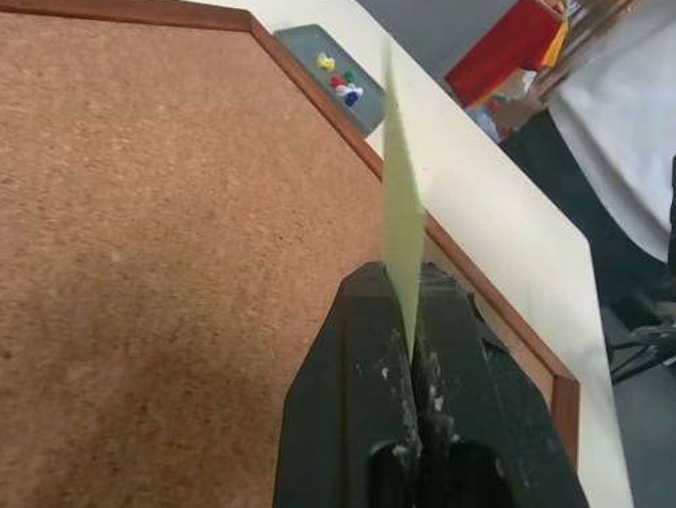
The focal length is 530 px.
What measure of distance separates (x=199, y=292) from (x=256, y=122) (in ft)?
0.36

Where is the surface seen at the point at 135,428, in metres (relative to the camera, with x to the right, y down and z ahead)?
(-0.046, 0.040, 0.122)

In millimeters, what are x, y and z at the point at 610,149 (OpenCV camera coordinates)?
(369, -141, 703)

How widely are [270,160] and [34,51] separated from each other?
0.313 ft

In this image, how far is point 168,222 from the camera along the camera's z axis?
16.8 cm

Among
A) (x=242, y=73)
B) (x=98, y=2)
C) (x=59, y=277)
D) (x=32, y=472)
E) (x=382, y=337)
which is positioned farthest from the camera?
(x=242, y=73)

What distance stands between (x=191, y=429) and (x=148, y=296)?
3.8cm

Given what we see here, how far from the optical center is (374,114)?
0.37m

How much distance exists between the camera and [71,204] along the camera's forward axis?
0.484 feet

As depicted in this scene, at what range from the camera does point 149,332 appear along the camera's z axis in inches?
5.49

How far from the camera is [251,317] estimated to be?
16.6cm

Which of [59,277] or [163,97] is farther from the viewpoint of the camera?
[163,97]

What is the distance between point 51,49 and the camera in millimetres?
181

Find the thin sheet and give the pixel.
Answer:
(401, 190)

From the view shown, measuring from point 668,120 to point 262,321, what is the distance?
2.290 ft

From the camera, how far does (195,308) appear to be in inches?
6.06

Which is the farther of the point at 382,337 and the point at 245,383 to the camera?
the point at 245,383

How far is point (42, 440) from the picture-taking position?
0.11 m
